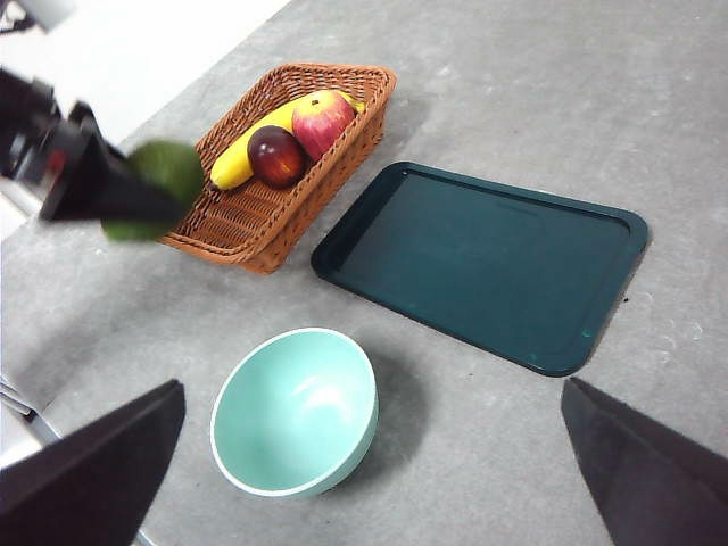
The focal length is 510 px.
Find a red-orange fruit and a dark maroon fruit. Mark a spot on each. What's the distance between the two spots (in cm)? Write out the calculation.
Red-orange fruit: at (322, 120), depth ≈ 53.2 cm
Dark maroon fruit: at (276, 156), depth ≈ 53.7 cm
Offset in the image plane ≈ 6.0 cm
Depth offset = 53.7 − 53.2 = 0.5 cm
Distance = √(offset in the image plane² + depth offset²) = √(6.0² + 0.5²) = 6.0 cm
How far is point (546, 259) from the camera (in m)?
0.423
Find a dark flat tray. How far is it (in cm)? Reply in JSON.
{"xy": [482, 263], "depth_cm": 44.1}
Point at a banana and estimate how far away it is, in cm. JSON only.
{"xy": [234, 165], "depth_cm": 57.1}
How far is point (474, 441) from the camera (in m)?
0.353
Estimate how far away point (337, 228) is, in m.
0.520
